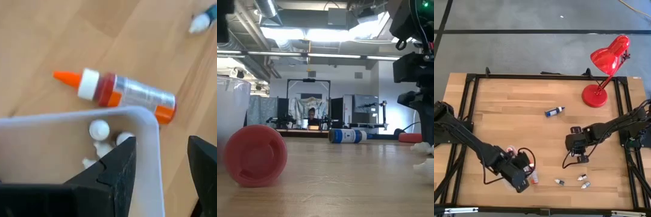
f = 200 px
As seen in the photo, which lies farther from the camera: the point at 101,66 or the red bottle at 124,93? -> The point at 101,66.
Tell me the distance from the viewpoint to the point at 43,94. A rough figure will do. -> About 20 centimeters from the camera.
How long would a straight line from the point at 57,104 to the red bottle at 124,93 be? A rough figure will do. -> The distance is about 7 centimeters.
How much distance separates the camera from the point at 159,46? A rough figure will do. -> 22 centimeters from the camera.
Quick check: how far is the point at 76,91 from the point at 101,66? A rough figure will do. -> 4 centimeters
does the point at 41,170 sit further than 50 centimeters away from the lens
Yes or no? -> No.
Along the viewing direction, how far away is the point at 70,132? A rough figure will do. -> I'd estimate 21 centimeters.
